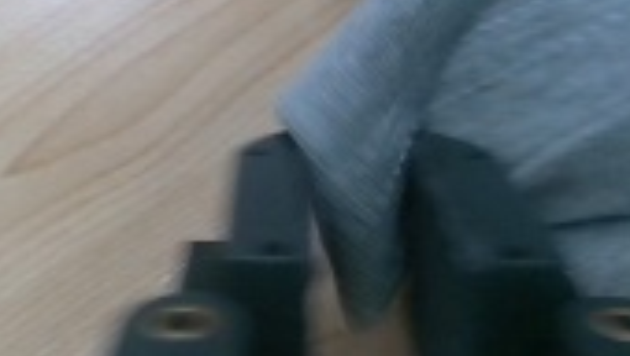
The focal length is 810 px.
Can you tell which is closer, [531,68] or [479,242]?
[479,242]

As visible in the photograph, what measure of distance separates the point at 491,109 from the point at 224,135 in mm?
55

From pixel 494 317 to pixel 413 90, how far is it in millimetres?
39

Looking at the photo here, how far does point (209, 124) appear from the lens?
0.148 meters

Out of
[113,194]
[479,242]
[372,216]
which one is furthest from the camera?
[113,194]

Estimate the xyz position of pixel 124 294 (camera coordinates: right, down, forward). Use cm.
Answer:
(-3.2, 1.9, 13.3)

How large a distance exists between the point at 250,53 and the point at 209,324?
88 mm

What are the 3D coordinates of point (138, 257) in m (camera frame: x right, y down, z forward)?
(-0.030, 0.014, 0.136)

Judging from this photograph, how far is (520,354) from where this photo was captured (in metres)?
0.080

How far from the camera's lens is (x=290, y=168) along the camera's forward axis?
10.3 cm

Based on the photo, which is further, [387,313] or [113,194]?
[113,194]

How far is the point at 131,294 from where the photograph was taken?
0.132 metres

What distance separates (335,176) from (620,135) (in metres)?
0.037

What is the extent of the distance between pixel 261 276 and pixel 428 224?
0.023m

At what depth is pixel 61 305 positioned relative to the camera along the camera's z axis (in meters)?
0.133

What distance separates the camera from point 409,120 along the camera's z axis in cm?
10.9

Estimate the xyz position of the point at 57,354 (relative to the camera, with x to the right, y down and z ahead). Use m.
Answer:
(-0.042, 0.029, 0.129)

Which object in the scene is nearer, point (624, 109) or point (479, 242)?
point (479, 242)

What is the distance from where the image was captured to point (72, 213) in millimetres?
141

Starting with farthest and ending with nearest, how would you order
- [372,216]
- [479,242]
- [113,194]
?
[113,194] > [372,216] > [479,242]

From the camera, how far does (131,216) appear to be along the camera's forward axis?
140 mm

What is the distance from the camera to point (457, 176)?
0.097 m
